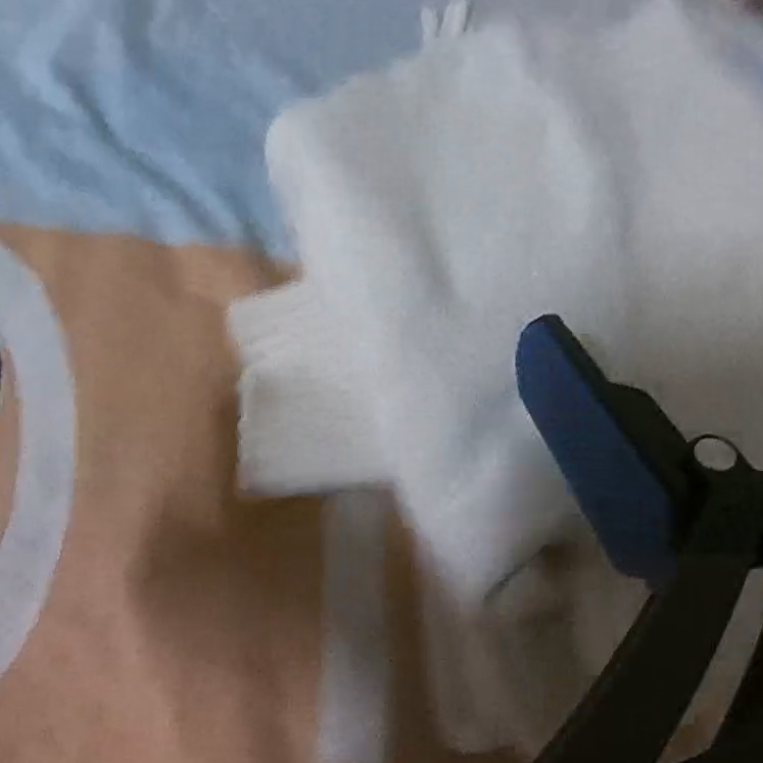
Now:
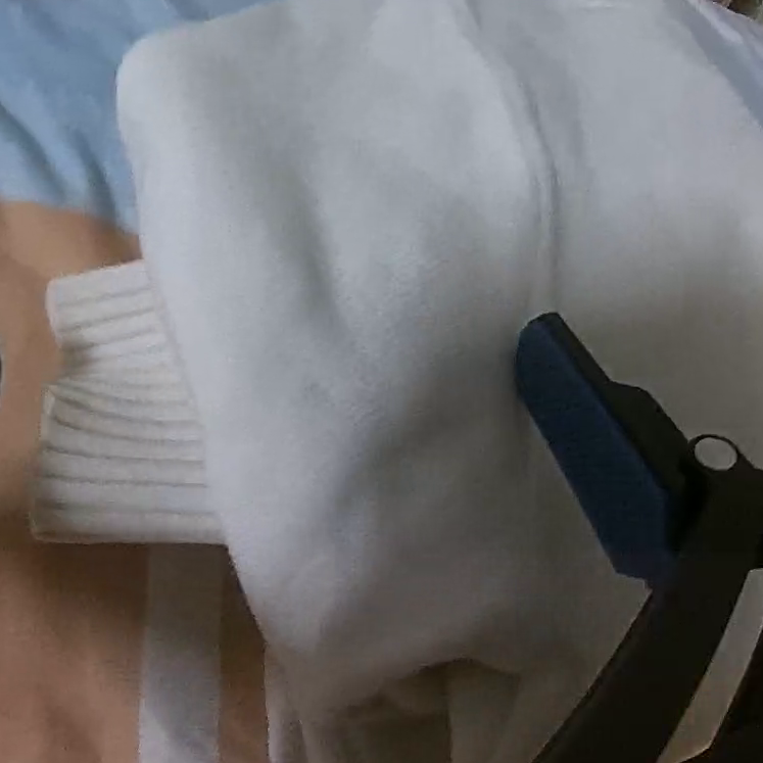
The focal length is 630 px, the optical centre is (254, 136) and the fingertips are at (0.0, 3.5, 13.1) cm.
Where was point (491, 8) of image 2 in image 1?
[557, 58]
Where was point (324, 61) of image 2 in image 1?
[425, 116]
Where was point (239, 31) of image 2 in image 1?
[357, 97]
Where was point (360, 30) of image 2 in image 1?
[450, 88]
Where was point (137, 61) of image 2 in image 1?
[281, 130]
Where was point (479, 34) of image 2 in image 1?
[550, 83]
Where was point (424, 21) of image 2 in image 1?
[503, 77]
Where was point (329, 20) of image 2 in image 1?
[424, 82]
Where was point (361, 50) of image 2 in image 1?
[453, 104]
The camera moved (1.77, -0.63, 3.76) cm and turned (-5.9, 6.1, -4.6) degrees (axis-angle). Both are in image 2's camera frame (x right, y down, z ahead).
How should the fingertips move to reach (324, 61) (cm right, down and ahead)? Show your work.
Match in image 1: (425, 116)
Lens distortion: too large to triangulate
Depth by eye ≈ 15.1 cm
Right of the camera = (x - centre x) × depth / focal length = (324 - 254) × 15.1 / 630 = 1.7 cm
Down from the camera = (y - centre y) × depth / focal length = (61 - 136) × 15.1 / 630 = -1.8 cm
From the fingertips = (right, down, depth) - fingertips = (1.7, -1.8, 15.1) - (0.0, 3.5, 13.1) = (1.7, -5.3, 2.0) cm
If I closed now, would that point be between the fingertips? no
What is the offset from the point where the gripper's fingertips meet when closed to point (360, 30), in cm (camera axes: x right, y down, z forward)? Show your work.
Match in image 1: (450, 88)
Lens distortion: too large to triangulate
Depth by eye ≈ 16.2 cm
Right of the camera = (x - centre x) × depth / focal length = (360 - 254) × 16.2 / 630 = 2.7 cm
Down from the camera = (y - centre y) × depth / focal length = (30 - 136) × 16.2 / 630 = -2.7 cm
From the fingertips = (right, down, depth) - fingertips = (2.7, -2.7, 16.2) - (0.0, 3.5, 13.1) = (2.7, -6.2, 3.1) cm
If I closed now, would that point be between the fingertips? no
